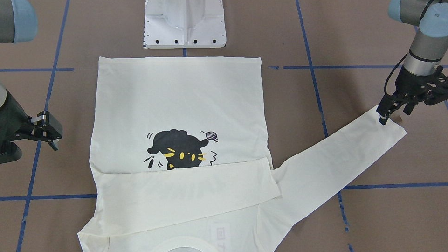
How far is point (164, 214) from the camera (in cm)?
80.5
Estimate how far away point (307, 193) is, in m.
0.844
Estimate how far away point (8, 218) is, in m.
0.786
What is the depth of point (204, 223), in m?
0.802
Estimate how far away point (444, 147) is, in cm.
92.3
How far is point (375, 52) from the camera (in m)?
1.065
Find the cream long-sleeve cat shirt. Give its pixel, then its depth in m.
(185, 178), 0.841 m
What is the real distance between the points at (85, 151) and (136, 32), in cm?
43.6
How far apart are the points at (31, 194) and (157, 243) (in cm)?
34.5
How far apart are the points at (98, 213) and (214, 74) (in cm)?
52.5
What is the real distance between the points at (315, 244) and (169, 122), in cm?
50.3
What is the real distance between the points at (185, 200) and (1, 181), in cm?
47.0
